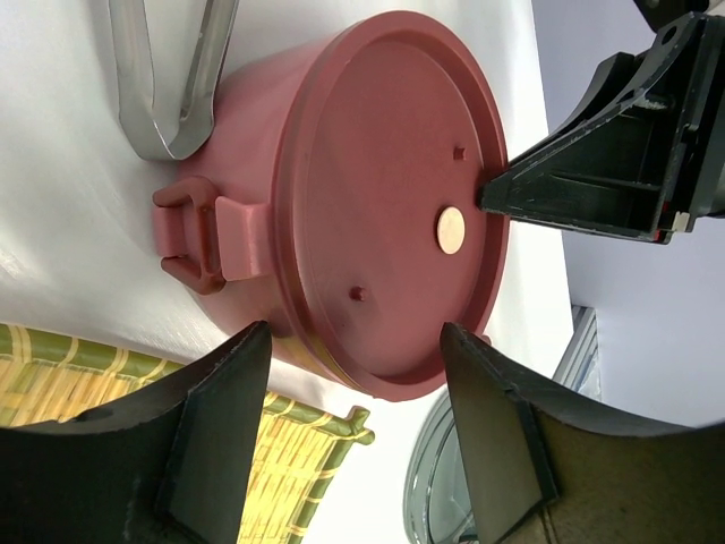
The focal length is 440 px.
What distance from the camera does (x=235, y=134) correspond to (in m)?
0.14

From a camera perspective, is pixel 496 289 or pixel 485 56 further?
pixel 485 56

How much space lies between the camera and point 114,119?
0.14 metres

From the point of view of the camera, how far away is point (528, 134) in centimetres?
39.7

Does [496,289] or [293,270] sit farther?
[496,289]

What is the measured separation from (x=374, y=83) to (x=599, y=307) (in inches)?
23.31

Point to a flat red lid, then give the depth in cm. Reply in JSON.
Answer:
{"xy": [385, 204], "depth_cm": 16.2}

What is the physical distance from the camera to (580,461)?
57 mm

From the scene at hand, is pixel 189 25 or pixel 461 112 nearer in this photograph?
pixel 189 25

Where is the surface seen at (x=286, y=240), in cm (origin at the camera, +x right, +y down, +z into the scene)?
(-2.1, -1.0, 12.0)

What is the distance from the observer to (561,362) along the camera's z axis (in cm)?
56.1

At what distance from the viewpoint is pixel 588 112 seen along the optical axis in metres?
0.23

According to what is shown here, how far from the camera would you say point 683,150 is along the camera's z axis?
19.9cm

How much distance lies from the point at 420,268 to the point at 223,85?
4.16 inches

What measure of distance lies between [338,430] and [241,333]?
0.10 meters

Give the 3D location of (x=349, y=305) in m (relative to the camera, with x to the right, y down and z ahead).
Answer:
(-0.005, 0.010, 0.151)

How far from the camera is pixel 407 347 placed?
0.18m
